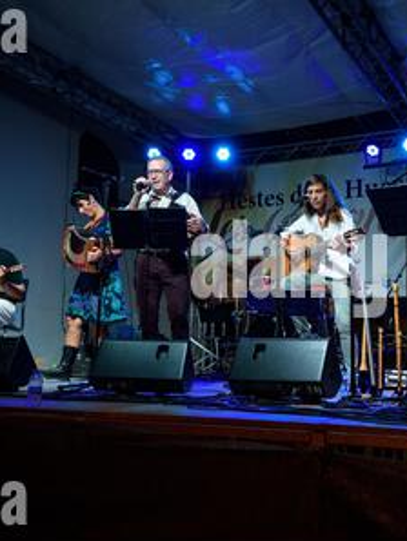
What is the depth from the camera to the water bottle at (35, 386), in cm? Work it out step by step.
Edge pixels: (36, 369), (34, 403)
Physical span parallel to the image plane ≈ 20.4 cm
Span in the image = √((36 - 34)² + (403 - 369)²) = 34 px
Focal length ≈ 590 px
Depth = focal length × physical span / span in the image = 590 × 20.4 / 34 = 354.0 cm
